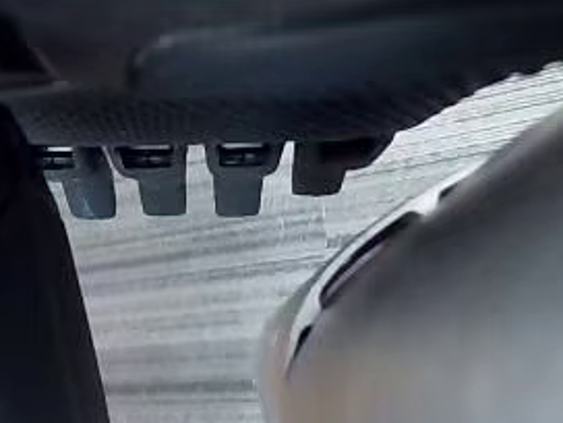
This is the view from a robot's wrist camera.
How far is pixel (543, 320) from me, looking through this camera? In centimeters, please. Return JSON.
Answer:
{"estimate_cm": 6.9}
Taking depth into account, what's the distance between pixel (15, 266) and pixel (539, 395)? In centimeters, please. Return JSON.
Answer:
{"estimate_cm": 5.4}
how far between pixel (187, 67) and pixel (543, 320)
In centimeters, please. Return JSON.
Answer:
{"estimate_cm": 4.5}
What's the camera's distance to pixel (15, 266)? In centimeters, please. Return JSON.
Answer:
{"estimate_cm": 5.8}
camera to pixel (332, 413) distance pls
In centimeters, please. Return JSON.
Answer:
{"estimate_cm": 8.0}
